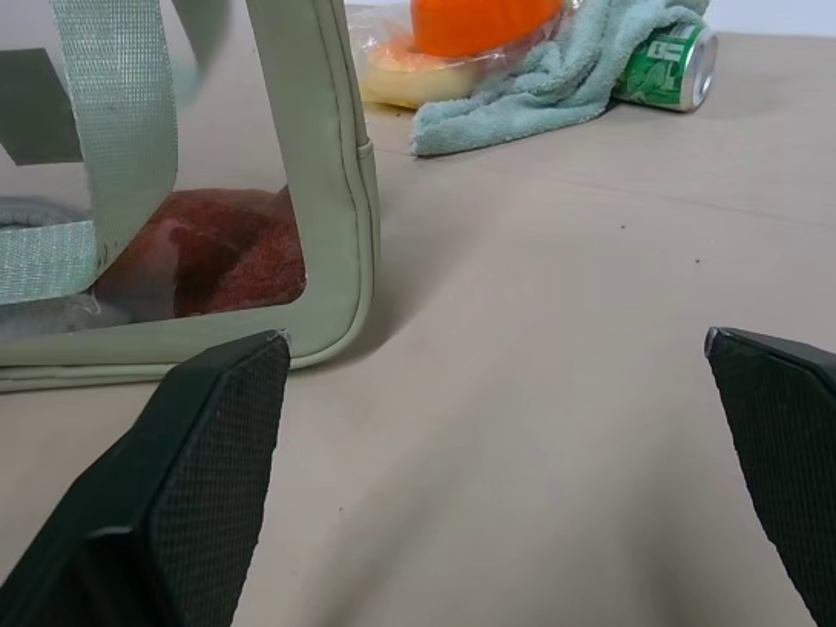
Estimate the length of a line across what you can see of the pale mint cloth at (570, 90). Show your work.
Real size: about 5.8 cm
Opposite edges: (540, 45), (589, 118)
Size in the image = sqrt((589 - 540)^2 + (118 - 45)^2) = 88 px
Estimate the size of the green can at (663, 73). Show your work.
Real size: about 5.3 cm
Opposite edges: (658, 106), (673, 24)
Size in the image = sqrt((673 - 658)^2 + (106 - 24)^2) = 83 px
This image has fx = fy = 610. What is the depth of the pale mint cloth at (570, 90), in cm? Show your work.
Depth = focal length * real size / size in the image = 610 * 5.8 / 88 = 40.2 cm
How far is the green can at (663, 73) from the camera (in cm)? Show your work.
Depth = focal length * real size / size in the image = 610 * 5.3 / 83 = 39.0 cm
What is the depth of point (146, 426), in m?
0.067
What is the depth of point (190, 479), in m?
0.063
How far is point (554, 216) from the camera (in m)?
0.307
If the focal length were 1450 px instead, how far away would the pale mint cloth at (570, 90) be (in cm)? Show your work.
Depth = focal length * real size / size in the image = 1450 * 5.8 / 88 = 95.6 cm
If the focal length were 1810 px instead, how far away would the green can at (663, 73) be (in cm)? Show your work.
Depth = focal length * real size / size in the image = 1810 * 5.3 / 83 = 115.6 cm
